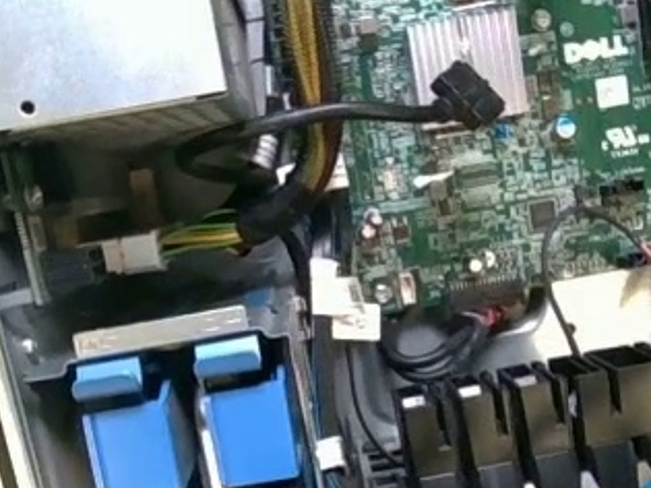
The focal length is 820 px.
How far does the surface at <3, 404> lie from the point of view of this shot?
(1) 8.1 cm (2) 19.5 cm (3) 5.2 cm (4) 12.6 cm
(2) 19.5 cm
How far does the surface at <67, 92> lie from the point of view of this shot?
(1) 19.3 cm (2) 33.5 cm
(1) 19.3 cm
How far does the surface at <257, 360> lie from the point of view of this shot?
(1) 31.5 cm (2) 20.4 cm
(2) 20.4 cm
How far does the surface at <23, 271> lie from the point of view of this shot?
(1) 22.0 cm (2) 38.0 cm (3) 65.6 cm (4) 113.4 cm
(1) 22.0 cm
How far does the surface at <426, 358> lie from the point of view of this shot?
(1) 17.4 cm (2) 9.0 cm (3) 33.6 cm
(3) 33.6 cm
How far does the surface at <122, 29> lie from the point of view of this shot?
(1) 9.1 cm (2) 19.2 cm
(2) 19.2 cm
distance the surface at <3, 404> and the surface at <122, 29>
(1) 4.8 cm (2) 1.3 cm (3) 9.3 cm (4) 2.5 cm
(3) 9.3 cm
